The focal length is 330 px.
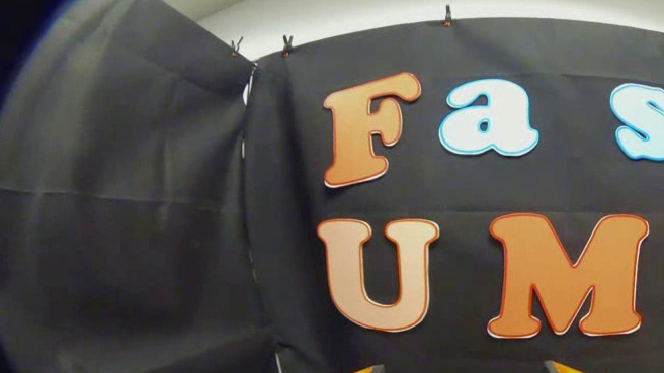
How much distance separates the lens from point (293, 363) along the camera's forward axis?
2.840 ft

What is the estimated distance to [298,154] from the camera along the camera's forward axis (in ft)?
3.04

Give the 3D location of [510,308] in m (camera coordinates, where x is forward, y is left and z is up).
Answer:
(0.553, -0.361, -0.293)

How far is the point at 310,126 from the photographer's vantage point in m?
0.91

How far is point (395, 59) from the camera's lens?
842 millimetres

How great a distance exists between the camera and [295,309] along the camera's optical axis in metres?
0.88

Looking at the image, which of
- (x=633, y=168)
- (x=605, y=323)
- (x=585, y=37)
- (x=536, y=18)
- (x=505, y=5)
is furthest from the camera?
(x=505, y=5)

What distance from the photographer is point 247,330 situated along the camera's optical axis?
0.81 m

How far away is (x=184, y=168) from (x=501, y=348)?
897 mm

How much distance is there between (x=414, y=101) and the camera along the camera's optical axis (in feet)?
2.55

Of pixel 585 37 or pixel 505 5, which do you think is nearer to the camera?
pixel 585 37

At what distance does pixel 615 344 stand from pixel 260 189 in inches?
40.65

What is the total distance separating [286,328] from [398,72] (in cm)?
87.0

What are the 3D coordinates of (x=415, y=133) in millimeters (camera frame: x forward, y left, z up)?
(753, -193, 146)

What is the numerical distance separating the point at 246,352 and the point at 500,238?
735 mm

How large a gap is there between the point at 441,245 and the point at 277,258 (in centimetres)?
47.5

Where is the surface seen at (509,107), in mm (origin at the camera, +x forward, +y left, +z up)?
(655, -393, 226)

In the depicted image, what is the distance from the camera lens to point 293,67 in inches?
40.02

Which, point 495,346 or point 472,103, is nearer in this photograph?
point 495,346

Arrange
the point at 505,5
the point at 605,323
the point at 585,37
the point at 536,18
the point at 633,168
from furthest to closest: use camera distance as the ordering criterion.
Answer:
the point at 505,5 > the point at 536,18 > the point at 585,37 > the point at 633,168 > the point at 605,323

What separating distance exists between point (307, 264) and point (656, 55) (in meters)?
1.21

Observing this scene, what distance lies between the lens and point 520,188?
59.9 centimetres

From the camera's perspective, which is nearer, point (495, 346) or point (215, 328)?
point (495, 346)
